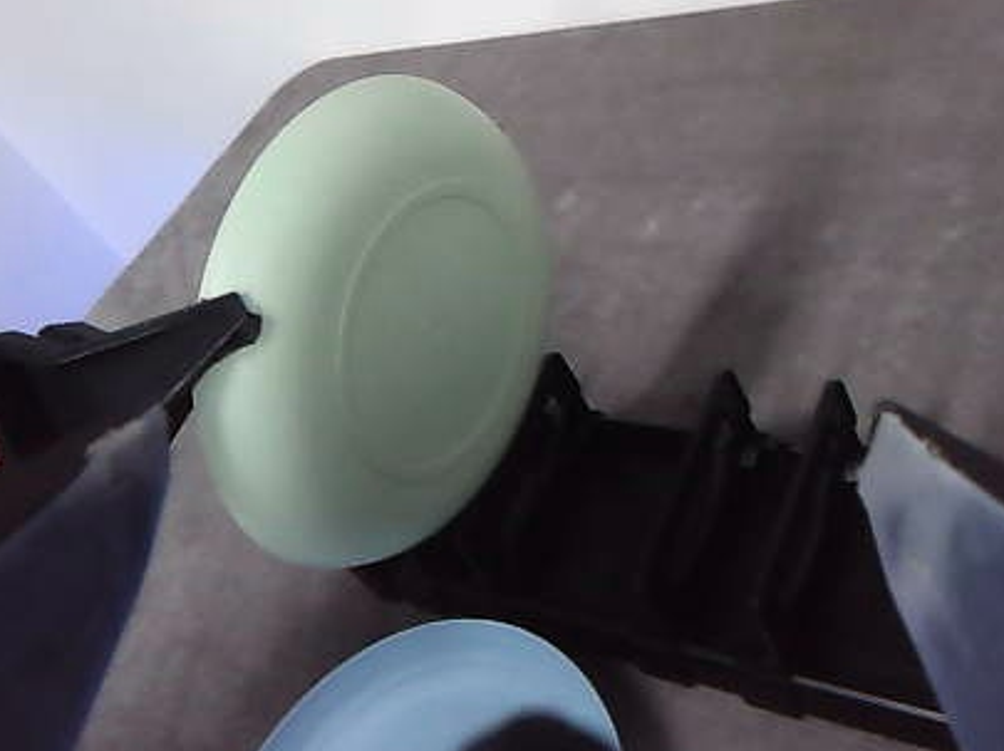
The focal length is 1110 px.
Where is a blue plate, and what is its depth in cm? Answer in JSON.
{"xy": [427, 722], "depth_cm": 51.8}
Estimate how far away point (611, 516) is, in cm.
54.6
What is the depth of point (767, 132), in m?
0.724
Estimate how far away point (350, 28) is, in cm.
106.9
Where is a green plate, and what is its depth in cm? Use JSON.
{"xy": [378, 313], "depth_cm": 42.0}
